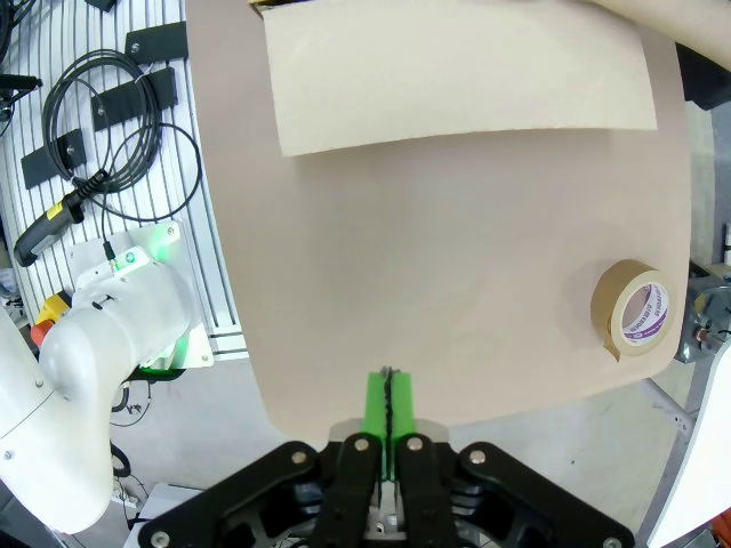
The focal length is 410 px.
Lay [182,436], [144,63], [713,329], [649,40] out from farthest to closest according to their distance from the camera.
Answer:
[182,436] > [713,329] > [144,63] > [649,40]

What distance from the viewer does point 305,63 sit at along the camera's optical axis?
0.913 ft

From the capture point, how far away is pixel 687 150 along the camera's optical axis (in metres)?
0.392

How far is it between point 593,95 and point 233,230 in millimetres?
376

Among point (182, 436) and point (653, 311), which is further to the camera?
point (182, 436)

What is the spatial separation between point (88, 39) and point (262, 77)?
15.94 inches

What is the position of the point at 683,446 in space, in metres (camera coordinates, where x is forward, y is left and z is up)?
(1.695, -1.825, -0.929)

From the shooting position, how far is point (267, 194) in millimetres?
413

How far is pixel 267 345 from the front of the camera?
465mm

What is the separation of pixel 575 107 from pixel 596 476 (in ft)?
6.983

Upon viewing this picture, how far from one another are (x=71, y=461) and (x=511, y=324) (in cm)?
49.1

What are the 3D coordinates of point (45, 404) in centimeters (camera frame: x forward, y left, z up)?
(27.5, 29.1, -10.8)

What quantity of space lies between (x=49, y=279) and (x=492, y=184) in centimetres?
73.9

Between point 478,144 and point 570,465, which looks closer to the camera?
point 478,144

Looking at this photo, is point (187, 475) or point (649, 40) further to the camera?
point (187, 475)

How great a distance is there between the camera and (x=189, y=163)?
543 mm

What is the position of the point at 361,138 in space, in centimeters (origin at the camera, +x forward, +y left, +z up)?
(28.8, 0.3, 10.8)

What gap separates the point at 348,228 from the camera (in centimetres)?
42.5

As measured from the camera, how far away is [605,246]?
17.04 inches

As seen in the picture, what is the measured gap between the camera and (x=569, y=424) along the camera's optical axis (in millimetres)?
1614

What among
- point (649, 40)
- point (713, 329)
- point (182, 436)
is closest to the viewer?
point (649, 40)

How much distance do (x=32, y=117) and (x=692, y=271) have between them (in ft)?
6.396

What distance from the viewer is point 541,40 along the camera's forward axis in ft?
0.884
